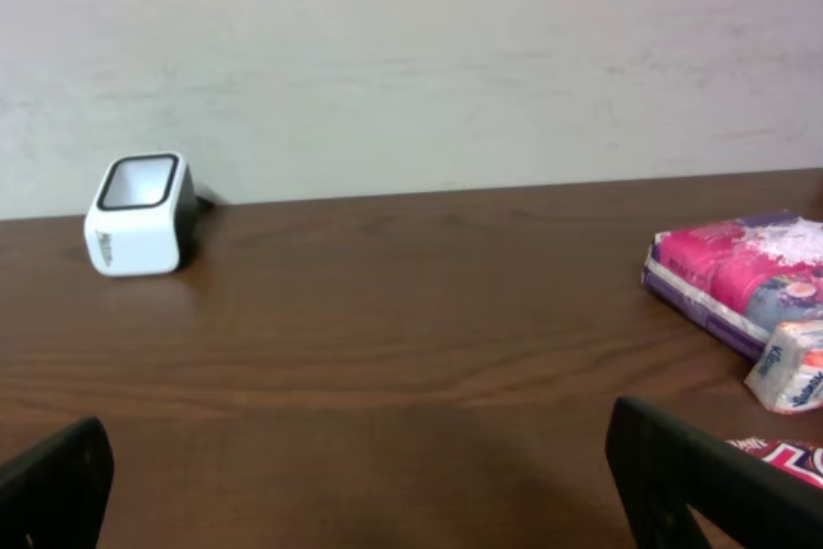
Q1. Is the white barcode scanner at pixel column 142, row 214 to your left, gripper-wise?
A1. Yes

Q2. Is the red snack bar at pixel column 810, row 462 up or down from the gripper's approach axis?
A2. down

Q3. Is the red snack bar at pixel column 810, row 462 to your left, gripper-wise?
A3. No

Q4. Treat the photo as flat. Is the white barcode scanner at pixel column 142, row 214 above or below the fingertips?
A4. Above

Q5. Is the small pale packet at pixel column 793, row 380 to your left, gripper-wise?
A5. No

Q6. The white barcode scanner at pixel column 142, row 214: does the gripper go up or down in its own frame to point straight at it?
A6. down

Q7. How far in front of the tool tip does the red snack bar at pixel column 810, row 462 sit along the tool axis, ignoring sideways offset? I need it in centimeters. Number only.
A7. 10.9

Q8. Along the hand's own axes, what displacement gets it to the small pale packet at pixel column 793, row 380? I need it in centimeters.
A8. 25.2 right, 10.0 down, 15.7 forward

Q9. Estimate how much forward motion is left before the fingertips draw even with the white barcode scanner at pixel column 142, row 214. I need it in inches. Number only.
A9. 14.5

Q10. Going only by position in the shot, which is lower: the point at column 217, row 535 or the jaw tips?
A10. The point at column 217, row 535

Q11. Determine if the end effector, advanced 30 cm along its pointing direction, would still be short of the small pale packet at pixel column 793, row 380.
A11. No

